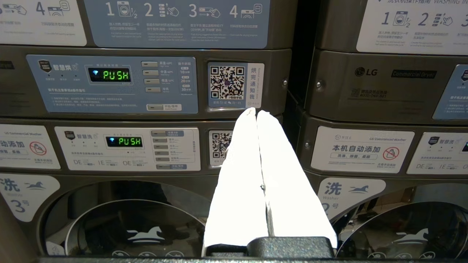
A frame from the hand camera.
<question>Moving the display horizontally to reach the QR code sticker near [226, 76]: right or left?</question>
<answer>right</answer>
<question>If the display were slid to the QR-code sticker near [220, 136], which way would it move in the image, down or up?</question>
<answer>down</answer>
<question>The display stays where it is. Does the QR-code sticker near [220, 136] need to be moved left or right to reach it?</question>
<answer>left</answer>
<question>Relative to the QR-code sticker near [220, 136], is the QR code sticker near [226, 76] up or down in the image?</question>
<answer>up</answer>
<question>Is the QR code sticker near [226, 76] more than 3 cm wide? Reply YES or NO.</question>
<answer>YES</answer>
